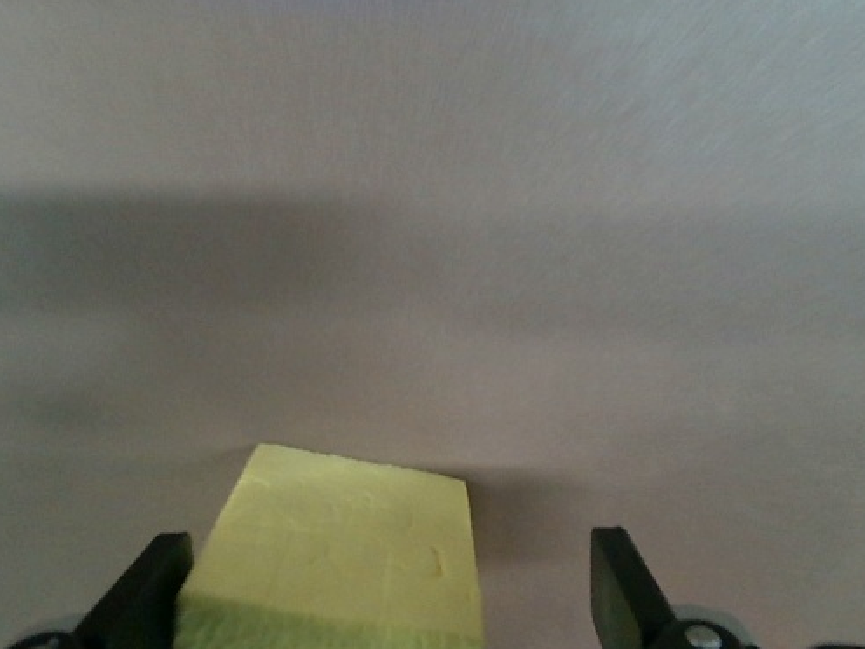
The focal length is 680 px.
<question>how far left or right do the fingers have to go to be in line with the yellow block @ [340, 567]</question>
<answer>left by 1.0 cm</answer>
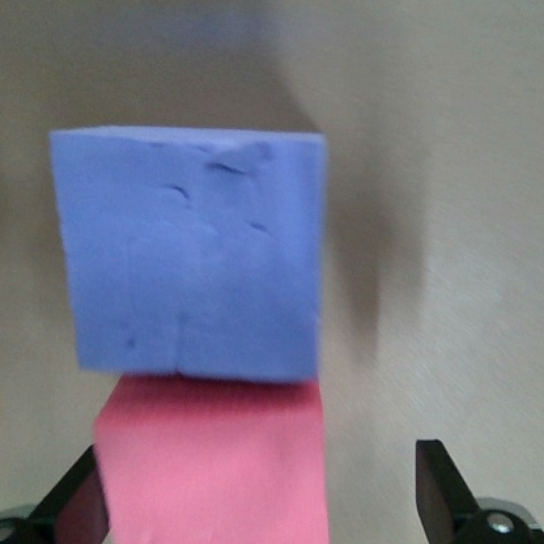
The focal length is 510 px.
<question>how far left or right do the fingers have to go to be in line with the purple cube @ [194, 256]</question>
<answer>left by 1.4 cm</answer>
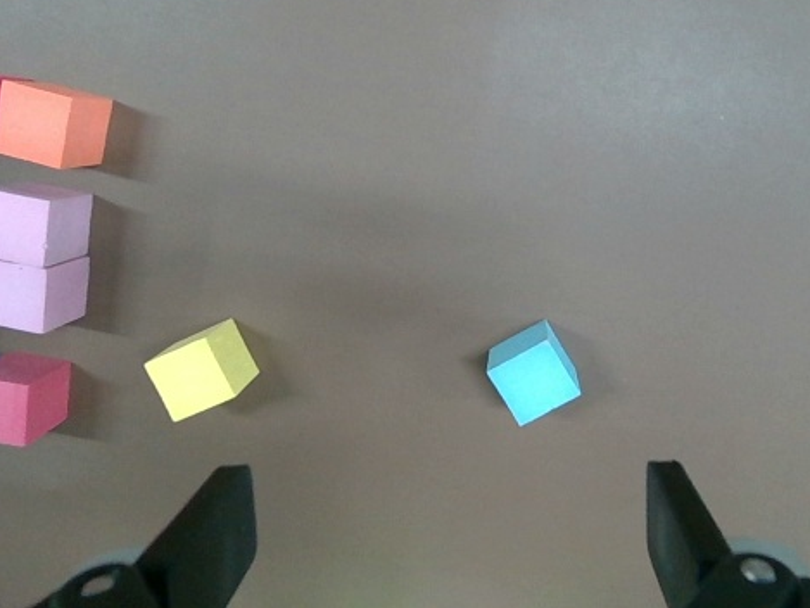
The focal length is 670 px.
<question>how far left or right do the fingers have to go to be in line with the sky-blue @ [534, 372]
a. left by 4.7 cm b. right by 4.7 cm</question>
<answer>b.</answer>
